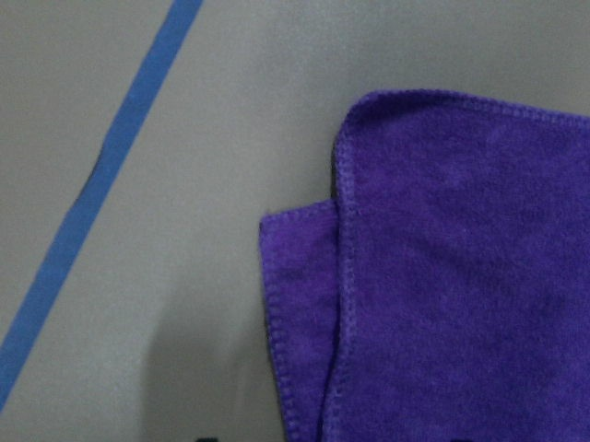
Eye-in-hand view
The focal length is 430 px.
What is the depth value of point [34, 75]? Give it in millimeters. around 154 mm
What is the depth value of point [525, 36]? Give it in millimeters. around 173 mm
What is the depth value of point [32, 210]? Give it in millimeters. around 152 mm
